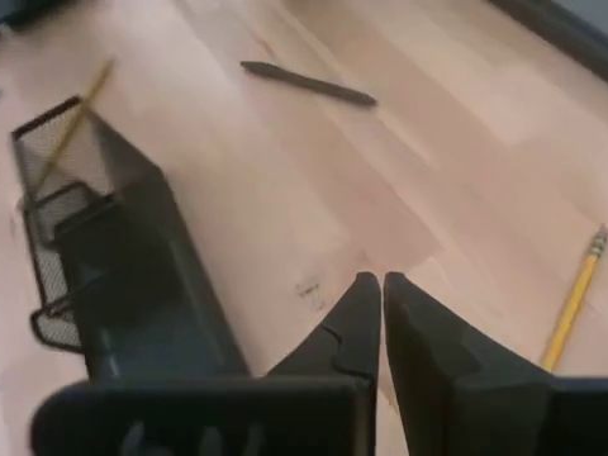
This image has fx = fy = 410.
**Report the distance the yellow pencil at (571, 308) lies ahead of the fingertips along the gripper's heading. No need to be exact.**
about 5 in

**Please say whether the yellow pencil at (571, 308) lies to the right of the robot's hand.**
yes

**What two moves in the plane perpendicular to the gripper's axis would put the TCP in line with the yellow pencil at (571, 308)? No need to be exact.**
right by 5 in and down by 3 in

